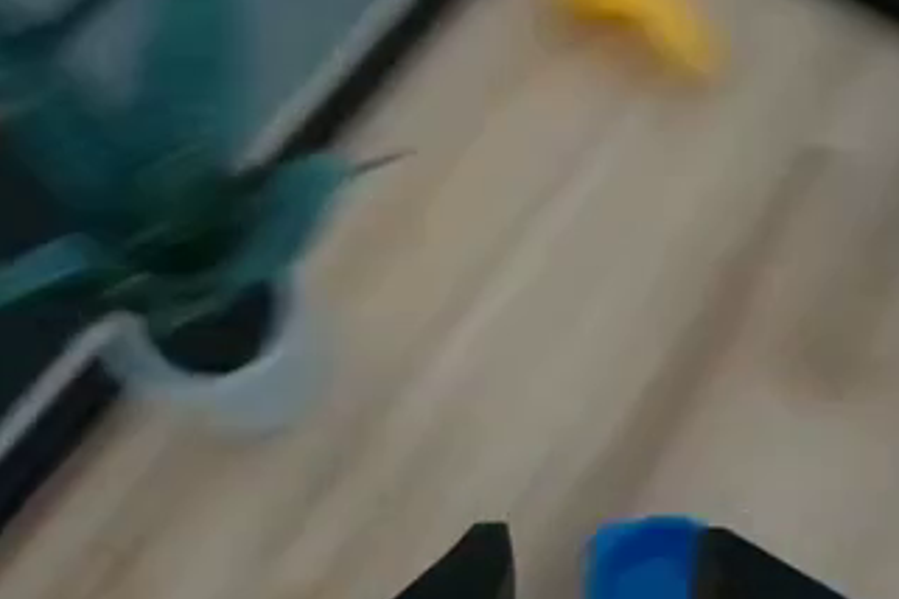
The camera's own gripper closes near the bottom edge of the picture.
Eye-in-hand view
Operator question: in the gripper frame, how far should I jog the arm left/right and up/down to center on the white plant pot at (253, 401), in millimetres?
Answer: Move 156 mm to the left and 94 mm down.
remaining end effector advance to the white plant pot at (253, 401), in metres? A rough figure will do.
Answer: That'd be 0.34 m.
